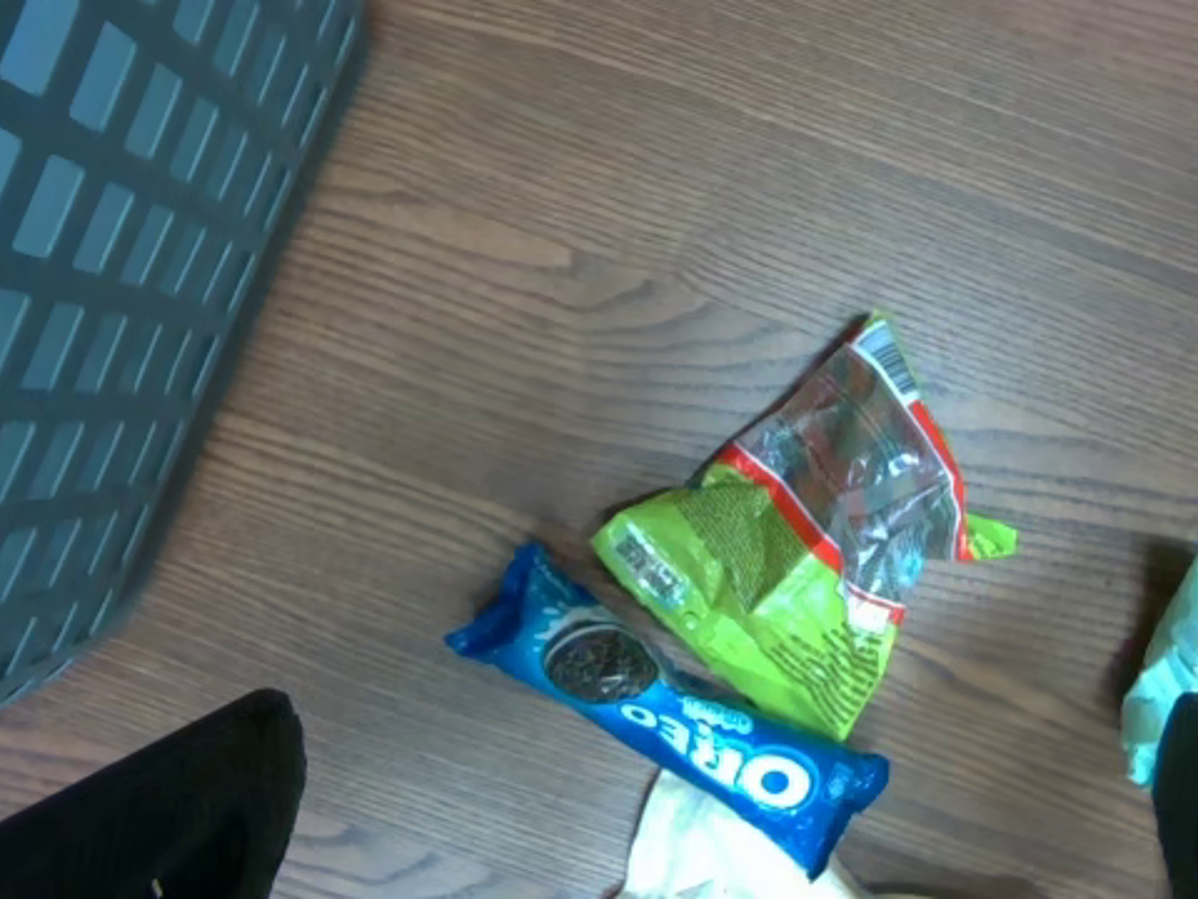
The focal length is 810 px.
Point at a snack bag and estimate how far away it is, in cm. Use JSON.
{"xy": [772, 558], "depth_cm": 34.7}
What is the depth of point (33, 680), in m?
0.294
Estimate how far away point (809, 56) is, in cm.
38.3
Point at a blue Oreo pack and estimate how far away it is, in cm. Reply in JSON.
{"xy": [794, 782], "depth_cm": 34.3}
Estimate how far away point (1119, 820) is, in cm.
39.1
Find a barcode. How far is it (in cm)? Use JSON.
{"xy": [877, 348], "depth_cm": 35.6}
